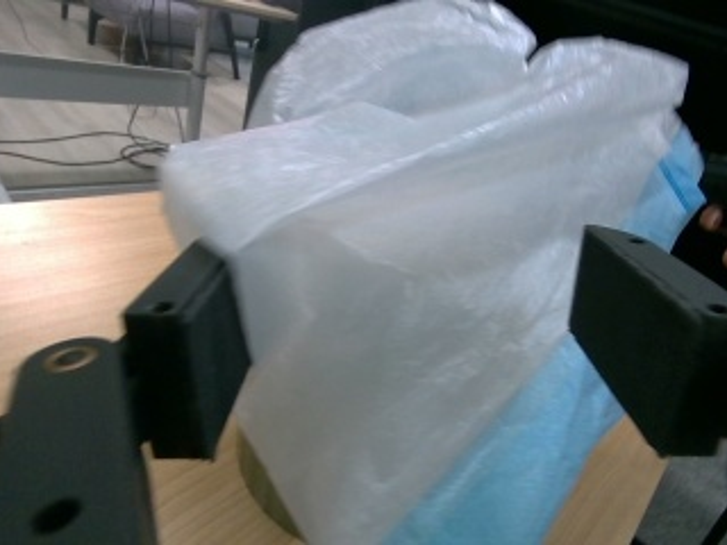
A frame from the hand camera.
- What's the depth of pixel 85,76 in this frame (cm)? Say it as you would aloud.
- one hundred seventy-five centimetres
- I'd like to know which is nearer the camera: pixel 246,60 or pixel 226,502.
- pixel 226,502
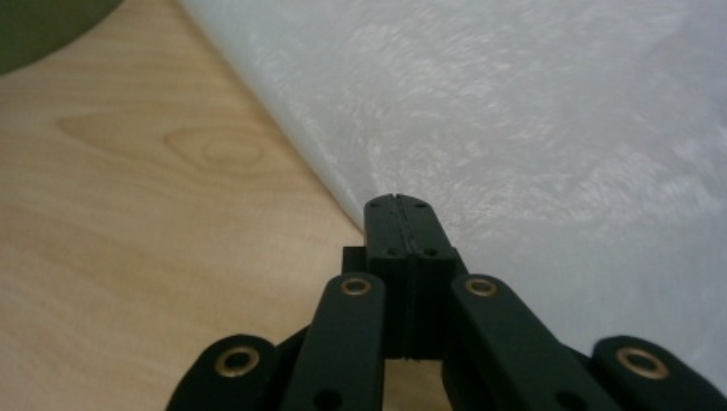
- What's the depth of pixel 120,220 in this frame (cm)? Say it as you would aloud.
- thirteen centimetres
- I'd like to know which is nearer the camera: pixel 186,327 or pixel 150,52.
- pixel 186,327
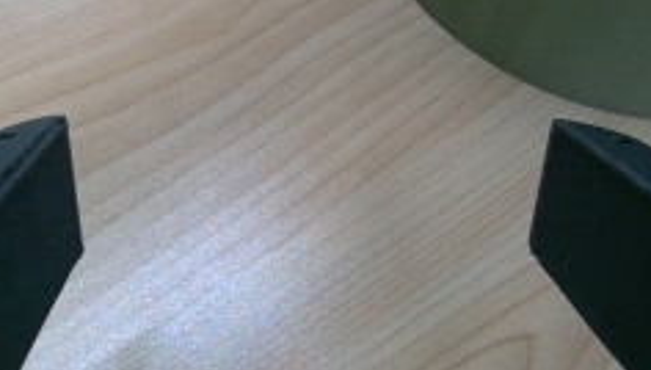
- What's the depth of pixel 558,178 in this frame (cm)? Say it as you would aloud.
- ten centimetres
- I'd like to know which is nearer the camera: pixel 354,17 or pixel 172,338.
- pixel 172,338
